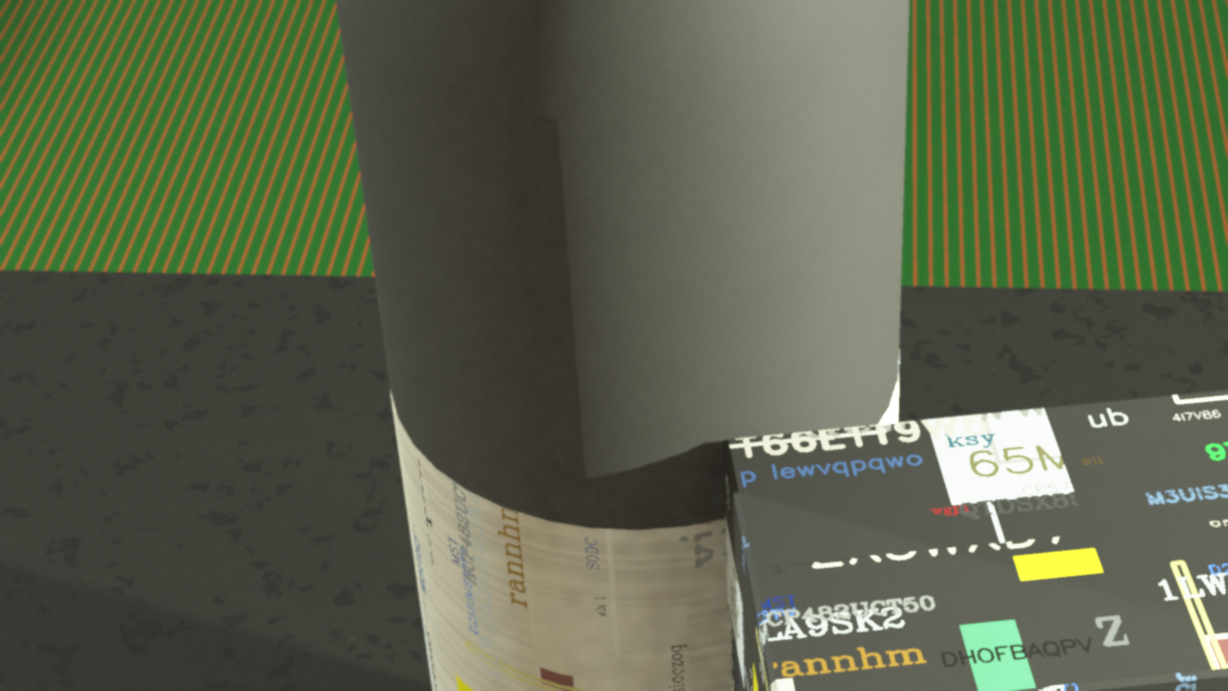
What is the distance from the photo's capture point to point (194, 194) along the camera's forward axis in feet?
7.023

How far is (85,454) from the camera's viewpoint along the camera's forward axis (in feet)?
2.108

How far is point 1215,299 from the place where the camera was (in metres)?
0.670

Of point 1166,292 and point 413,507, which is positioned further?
point 1166,292

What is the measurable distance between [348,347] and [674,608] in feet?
0.973

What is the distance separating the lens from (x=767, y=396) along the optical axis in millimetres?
370

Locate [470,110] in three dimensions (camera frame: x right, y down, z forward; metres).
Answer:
(-0.020, -0.033, 0.338)

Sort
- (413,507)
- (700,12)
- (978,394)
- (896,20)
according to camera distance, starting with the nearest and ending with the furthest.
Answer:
(700,12), (896,20), (413,507), (978,394)

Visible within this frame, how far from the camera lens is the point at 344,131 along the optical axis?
220.8cm

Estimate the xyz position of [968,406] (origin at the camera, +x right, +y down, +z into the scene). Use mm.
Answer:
(95, 16, 639)

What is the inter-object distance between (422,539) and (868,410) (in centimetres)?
8.2

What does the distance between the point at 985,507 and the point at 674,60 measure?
8.2 cm

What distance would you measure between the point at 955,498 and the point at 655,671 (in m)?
0.070

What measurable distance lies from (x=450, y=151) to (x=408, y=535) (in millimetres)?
278

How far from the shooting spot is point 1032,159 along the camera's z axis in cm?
211.6

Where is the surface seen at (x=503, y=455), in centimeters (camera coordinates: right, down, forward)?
(-1.8, 1.7, 37.9)

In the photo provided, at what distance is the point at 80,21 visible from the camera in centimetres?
239.0

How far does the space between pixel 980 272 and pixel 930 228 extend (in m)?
0.073

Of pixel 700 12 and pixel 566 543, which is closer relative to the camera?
pixel 700 12

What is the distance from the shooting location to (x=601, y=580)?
1.275 ft

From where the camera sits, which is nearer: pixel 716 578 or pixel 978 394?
pixel 716 578

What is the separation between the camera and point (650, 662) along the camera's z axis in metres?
0.399

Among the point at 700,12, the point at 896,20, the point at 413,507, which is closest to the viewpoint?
the point at 700,12
